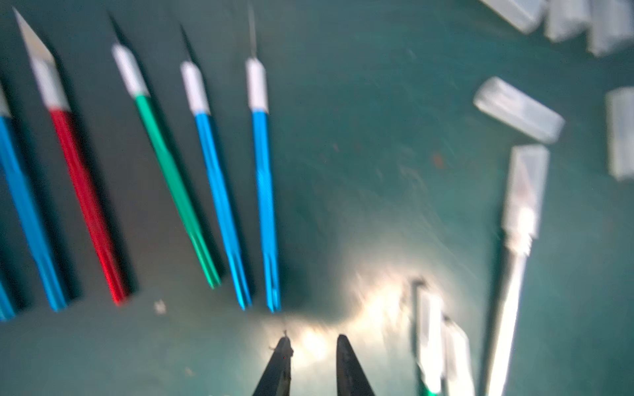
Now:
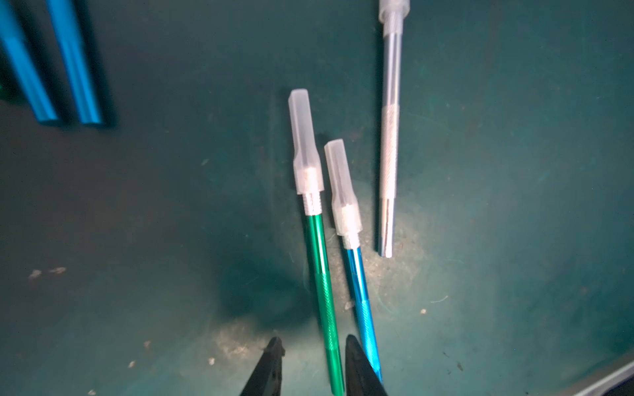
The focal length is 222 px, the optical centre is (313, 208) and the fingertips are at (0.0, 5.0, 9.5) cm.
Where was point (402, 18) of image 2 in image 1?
[530, 239]
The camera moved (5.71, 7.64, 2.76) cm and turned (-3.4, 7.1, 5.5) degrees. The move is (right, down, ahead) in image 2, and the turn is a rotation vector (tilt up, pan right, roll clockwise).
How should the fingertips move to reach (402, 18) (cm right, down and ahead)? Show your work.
Match in image 1: (530, 239)
Lens distortion: small
With the camera's turn undone = (530, 239) rotated by (3.4, -7.1, -5.5) degrees = (482, 206)
Disparity in y = 206 - 18 = 188 px
Pixels from centre = 206 - 208 = -2 px
Depth = (focal length · move down - pixels from centre · move ahead) / disparity = (222 · 7.64 - (-2) · 2.76) / 188 = (1696.08 - (-5.52)) / 188 = 1701.6 / 188 = 9.1 cm
Right of the camera ≈ 3.6 cm
Down from the camera ≈ -7.3 cm
From the fingertips = (right, down, depth) - fingertips = (3.6, -7.3, 9.1) - (0.0, 5.0, 9.5) = (3.6, -12.3, -0.4) cm
Would closing now pinch that exact spot? no
